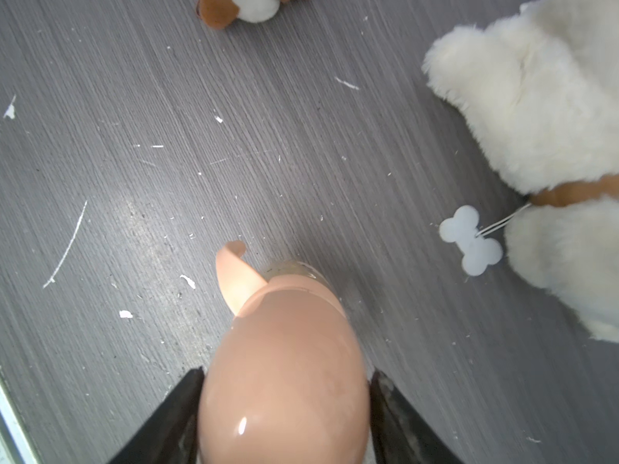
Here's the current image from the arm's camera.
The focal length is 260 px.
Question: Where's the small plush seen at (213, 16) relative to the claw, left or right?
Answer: left

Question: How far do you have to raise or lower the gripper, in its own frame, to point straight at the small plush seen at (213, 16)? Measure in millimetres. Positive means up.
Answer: 139

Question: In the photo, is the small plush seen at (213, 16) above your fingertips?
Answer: Yes.

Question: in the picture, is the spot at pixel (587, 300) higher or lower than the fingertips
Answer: Higher.

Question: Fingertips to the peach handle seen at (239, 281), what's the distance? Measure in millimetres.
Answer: 55

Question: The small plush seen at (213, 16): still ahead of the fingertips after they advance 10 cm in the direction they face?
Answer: Yes.

